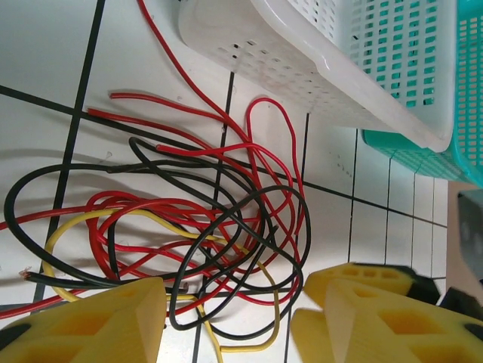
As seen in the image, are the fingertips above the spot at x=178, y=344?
Yes

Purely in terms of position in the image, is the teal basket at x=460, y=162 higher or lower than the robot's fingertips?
Higher

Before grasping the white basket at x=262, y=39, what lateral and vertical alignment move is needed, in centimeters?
1.0 centimetres right, then 7.0 centimetres up

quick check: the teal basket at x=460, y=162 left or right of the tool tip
Right

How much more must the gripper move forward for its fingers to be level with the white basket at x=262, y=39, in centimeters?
~10.5 centimetres

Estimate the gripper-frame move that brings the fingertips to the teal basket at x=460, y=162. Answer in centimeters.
20.8 centimetres right, then 3.6 centimetres down, then 19.4 centimetres forward

